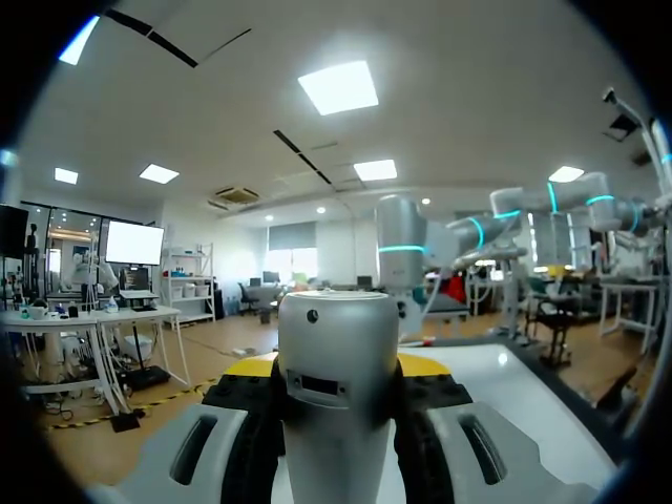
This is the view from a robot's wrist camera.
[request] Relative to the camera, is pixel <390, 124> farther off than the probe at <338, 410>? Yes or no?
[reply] Yes.
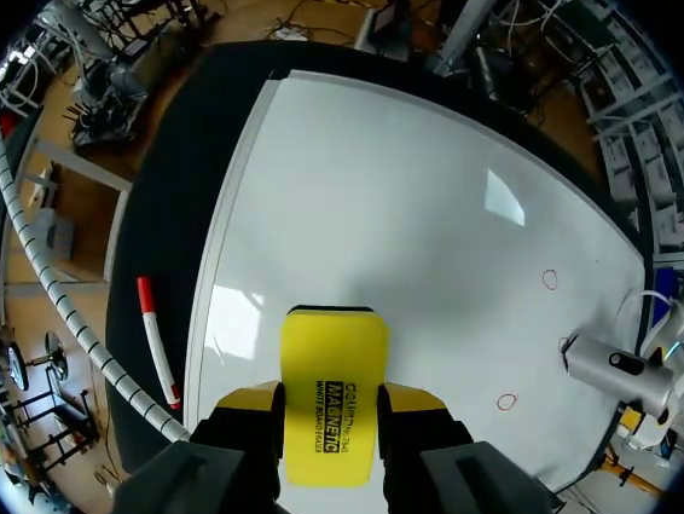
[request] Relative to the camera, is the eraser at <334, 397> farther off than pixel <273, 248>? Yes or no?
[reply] No.
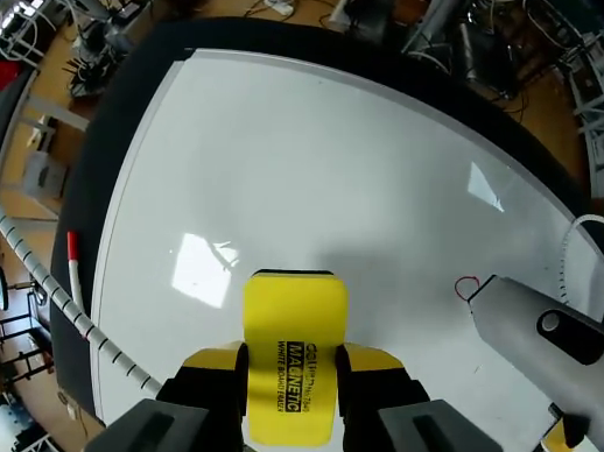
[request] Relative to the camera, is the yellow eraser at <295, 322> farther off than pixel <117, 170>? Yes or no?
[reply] No.
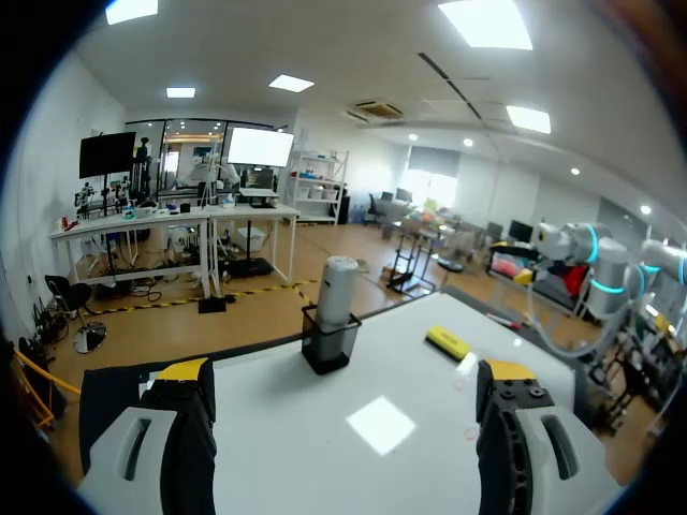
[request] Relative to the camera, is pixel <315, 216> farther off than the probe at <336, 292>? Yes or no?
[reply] Yes.
